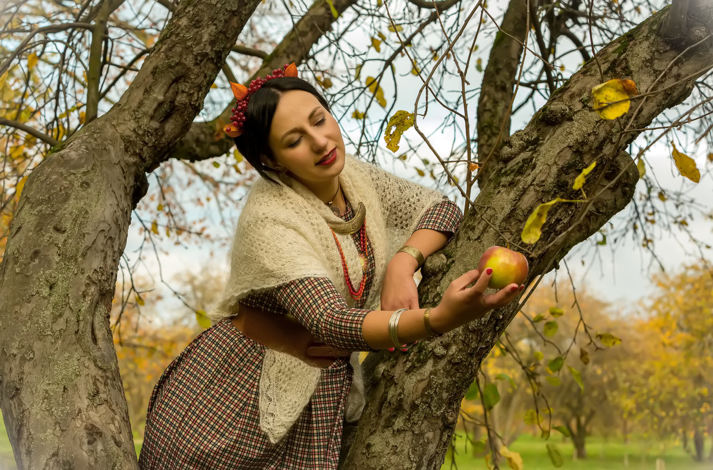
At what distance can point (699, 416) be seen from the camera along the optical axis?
387 inches

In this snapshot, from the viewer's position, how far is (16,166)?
359cm

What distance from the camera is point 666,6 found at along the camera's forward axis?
61.9 inches

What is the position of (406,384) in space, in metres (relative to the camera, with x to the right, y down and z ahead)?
(0.12, 0.36, 1.49)

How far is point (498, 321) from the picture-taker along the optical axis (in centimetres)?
153

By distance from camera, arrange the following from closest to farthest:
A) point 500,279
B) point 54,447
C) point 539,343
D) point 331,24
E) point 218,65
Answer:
1. point 500,279
2. point 54,447
3. point 218,65
4. point 331,24
5. point 539,343

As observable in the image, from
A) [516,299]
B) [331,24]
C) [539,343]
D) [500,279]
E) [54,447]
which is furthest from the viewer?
[539,343]

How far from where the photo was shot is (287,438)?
5.34 feet

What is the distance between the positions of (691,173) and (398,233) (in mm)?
868

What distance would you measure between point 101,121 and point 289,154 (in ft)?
1.80

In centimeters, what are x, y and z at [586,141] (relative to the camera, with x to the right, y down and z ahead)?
(57, -23, 153)

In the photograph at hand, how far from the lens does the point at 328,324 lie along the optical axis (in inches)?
51.7

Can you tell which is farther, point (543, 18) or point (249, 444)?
point (543, 18)

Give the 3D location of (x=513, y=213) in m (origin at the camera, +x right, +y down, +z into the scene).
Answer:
(0.39, -0.05, 1.53)

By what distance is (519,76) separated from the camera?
3.78ft

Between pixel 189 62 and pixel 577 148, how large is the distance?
1085 mm

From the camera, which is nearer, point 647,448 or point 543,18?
point 543,18

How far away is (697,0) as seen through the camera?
1.51m

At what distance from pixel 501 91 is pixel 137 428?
10.2m

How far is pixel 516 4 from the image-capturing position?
278 centimetres

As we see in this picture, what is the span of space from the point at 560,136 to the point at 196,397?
1.16m

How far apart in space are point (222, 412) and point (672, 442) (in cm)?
1133

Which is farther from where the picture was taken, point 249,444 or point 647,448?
point 647,448
